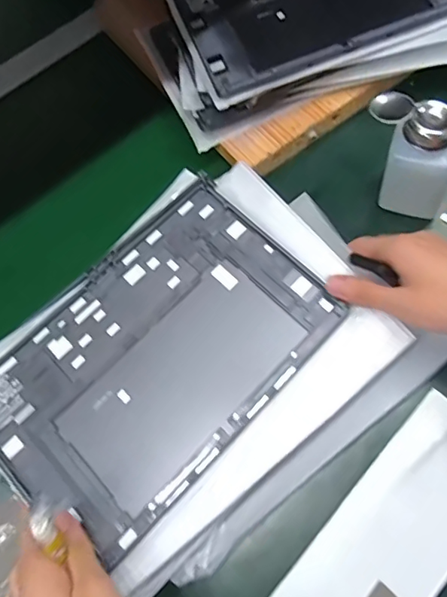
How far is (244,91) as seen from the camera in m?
0.452

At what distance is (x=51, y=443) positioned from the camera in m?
0.388

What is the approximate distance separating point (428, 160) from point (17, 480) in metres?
0.383

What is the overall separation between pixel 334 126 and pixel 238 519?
365mm

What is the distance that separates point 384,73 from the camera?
0.464m

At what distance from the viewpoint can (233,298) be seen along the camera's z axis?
1.347 ft

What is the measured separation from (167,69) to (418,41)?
25.6 cm

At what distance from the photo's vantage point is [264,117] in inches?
19.44

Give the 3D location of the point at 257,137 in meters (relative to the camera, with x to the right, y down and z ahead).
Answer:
(0.033, -0.157, 0.491)

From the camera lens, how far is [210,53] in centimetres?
48.1

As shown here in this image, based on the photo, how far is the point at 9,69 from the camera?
2.353ft

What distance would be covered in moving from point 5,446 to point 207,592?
0.598ft

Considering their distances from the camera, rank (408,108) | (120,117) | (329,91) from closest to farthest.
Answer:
(408,108), (329,91), (120,117)

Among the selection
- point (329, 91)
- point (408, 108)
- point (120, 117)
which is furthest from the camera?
point (120, 117)

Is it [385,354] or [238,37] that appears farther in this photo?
[238,37]

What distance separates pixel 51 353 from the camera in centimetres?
41.0

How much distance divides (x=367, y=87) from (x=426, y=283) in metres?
0.231

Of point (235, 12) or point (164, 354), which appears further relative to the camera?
point (235, 12)

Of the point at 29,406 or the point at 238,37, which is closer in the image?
the point at 29,406

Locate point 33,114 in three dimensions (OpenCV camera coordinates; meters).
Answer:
(-0.277, -0.269, 0.756)

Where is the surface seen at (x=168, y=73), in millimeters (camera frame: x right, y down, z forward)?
(-58, -239, 536)

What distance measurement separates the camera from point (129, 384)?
396mm

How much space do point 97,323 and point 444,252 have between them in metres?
0.267
